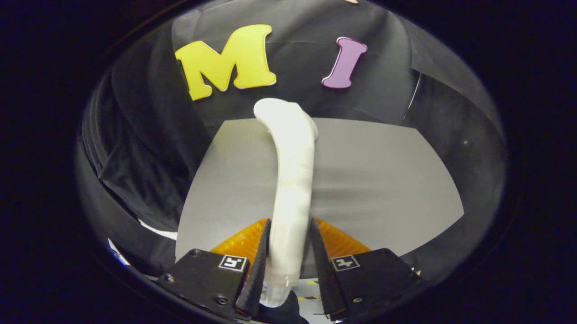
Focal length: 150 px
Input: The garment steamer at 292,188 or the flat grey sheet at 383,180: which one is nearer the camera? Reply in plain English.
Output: Out of the garment steamer at 292,188 and the flat grey sheet at 383,180, closest to the camera is the garment steamer.
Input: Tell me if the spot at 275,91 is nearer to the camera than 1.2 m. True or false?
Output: True
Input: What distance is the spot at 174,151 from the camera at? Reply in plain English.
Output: From where the picture was taken, the spot at 174,151 is about 0.155 m away.
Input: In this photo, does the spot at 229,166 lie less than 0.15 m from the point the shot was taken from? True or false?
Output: False
